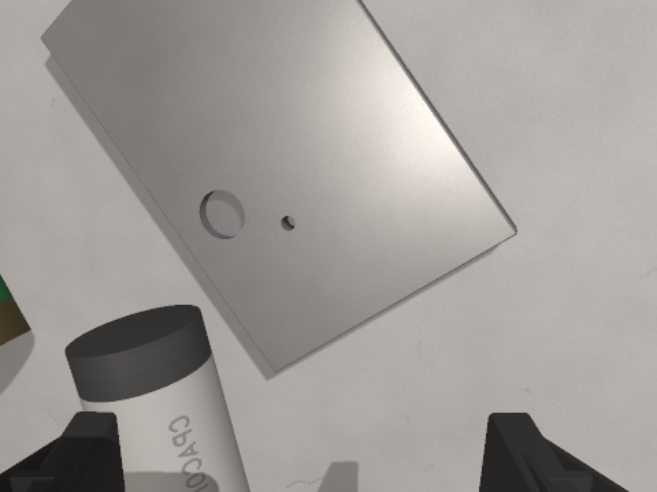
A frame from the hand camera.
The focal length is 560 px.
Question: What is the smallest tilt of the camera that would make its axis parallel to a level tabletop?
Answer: 68°.

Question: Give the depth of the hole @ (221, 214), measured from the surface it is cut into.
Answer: 0.5 centimetres.

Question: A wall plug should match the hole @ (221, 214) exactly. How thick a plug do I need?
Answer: 1.7 centimetres.

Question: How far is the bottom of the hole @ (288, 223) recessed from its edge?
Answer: 0.7 centimetres.

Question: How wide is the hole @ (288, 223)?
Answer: 0.5 centimetres.

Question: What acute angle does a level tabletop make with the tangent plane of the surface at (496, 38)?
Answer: 0°.

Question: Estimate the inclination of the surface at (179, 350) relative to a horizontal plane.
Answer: 70°.

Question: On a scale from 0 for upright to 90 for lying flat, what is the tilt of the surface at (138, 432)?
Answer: 69°.

